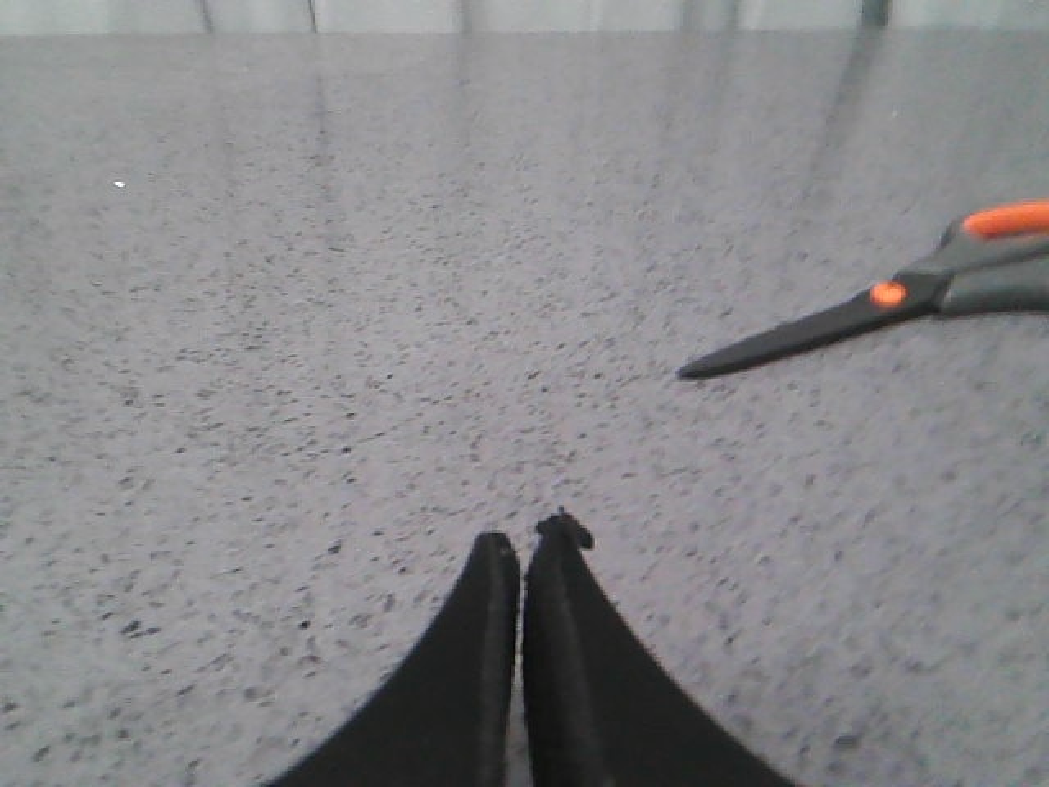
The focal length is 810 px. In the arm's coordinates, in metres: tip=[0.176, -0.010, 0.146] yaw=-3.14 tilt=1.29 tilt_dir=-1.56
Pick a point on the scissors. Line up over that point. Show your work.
Scissors: pixel (989, 266)
Going straight down, the gripper lands at: (521, 742)
Offset right in the image ≈ 0.157 m
Offset up in the image ≈ 0.167 m
Image right, in the arm's axes = (cos(yaw), sin(yaw)) = (cos(-3.14), sin(-3.14)) = (-1.000, -0.002)
Image up, in the arm's axes = (-sin(yaw), cos(yaw)) = (0.002, -1.000)
Move = offset right × image right + offset up × image up = 0.157 × (-1.000, -0.002) + 0.167 × (0.002, -1.000) = (-0.157, -0.167) m
Goal = tip + move = (0.176, -0.010) + (-0.157, -0.167) = (0.019, -0.177) m
Length of the move = √((-0.157)² + (-0.167)²) = 0.229 m
Lined up before the move (within 0.02 m)? 0.229 ≥ 0.02, so no
